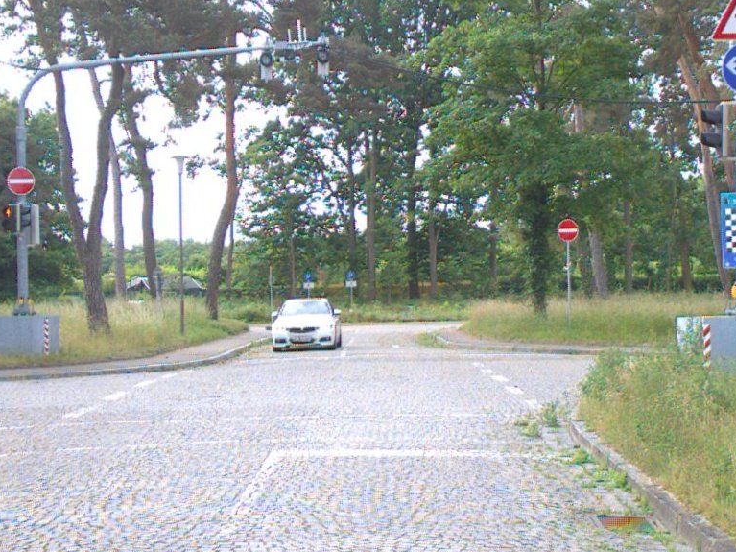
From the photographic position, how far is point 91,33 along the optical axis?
122 feet

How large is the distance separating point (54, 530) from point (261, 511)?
1409 millimetres

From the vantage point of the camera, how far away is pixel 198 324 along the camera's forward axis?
176ft

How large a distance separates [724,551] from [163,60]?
1104 inches

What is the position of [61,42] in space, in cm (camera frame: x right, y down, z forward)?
(-716, -519, 3664)

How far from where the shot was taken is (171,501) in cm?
1158

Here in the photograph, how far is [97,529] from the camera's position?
10.3m

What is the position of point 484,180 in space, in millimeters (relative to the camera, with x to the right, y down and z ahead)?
(3518, -2744, 46918)

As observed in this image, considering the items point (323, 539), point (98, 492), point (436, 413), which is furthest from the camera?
point (436, 413)

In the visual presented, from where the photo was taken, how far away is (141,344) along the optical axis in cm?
4086

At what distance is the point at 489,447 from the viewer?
15.3 metres

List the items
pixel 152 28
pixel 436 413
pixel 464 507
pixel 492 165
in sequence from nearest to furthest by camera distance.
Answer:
pixel 464 507, pixel 436 413, pixel 152 28, pixel 492 165

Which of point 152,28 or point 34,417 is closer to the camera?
point 34,417

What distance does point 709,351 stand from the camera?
14740mm

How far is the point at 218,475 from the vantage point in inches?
516

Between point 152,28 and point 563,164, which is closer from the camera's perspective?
point 152,28

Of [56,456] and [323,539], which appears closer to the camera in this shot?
[323,539]

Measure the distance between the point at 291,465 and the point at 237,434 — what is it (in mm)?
3196

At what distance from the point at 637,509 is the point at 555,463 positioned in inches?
117

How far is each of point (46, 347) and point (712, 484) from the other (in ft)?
85.2

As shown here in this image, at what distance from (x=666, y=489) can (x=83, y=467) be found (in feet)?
19.2

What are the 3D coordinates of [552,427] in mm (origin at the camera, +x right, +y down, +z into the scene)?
(2097, 1638, 17529)

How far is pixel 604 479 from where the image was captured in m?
13.1
